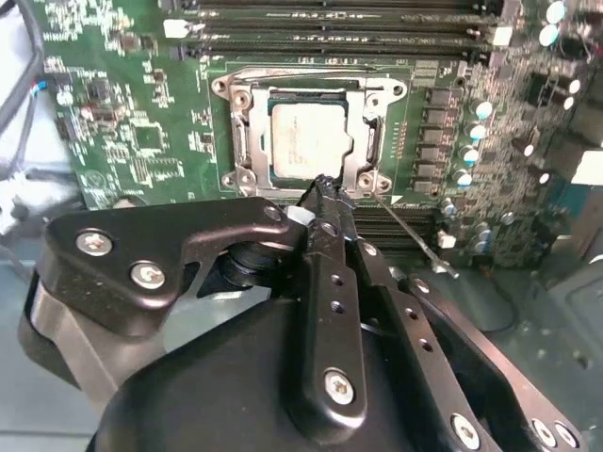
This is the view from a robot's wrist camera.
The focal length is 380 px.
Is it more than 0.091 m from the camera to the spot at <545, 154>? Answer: Yes.
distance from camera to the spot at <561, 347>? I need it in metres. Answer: 0.192 m.
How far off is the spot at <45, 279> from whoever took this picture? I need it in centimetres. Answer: 6.7 cm.
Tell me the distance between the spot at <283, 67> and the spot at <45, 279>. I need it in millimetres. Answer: 158 mm.
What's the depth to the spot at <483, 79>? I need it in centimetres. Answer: 19.2 cm.
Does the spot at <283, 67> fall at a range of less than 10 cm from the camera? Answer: No.
